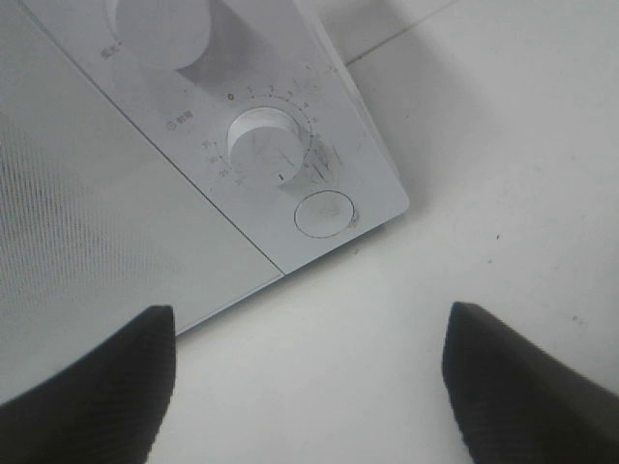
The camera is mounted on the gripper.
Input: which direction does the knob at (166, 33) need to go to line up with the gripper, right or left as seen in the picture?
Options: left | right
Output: right
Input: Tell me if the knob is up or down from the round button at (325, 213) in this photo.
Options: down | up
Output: up
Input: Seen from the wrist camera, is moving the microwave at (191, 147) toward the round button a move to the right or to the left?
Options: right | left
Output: right
